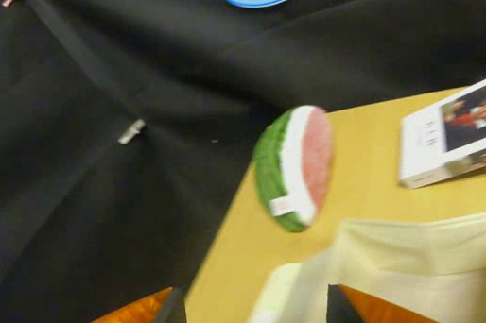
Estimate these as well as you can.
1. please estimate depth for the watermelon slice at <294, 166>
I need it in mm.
About 543 mm
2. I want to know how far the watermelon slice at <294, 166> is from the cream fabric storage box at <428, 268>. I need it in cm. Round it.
About 30 cm
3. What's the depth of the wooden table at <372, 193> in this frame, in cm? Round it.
About 54 cm
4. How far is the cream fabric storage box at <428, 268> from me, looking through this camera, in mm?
About 328 mm
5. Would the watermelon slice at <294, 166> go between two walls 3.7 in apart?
No
